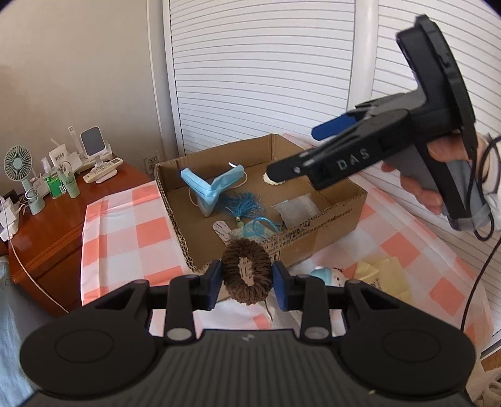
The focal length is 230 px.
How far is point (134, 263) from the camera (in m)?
0.308
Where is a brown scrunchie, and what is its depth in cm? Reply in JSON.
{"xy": [240, 248], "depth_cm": 15.5}
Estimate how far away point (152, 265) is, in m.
0.307
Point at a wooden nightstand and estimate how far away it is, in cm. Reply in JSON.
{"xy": [47, 240], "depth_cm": 40.6}
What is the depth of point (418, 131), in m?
0.112
